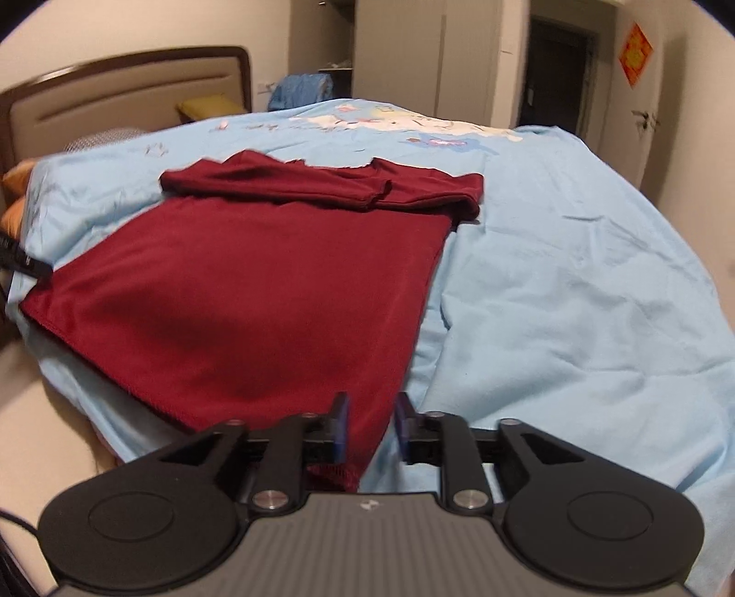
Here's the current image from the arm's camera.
Who's closer to the camera, the surface at [513, 242] or the surface at [585, 283]? Answer in a sentence. The surface at [585, 283] is in front.
how far is it the surface at [238, 186] to the surface at [587, 269]
Tell me briefly. About 463 mm apart.
how far away is the surface at [81, 357] from the surface at [513, 242]
Tell me briefly. About 431 mm.
Tell me how far it is between the surface at [545, 294] and the surface at [493, 336]. Tell me briefly. 98 mm or so.
From the camera's point of view, is the surface at [545, 294] more than 400 mm away? No.
The surface at [238, 186] or the surface at [587, 269], which one's closer? Tell me briefly. the surface at [587, 269]
From the camera, how far is the surface at [493, 336]? Tell me briefly. Looks like 227 mm.
The surface at [81, 357] — depth? Tell me briefly. Maybe 182 mm.
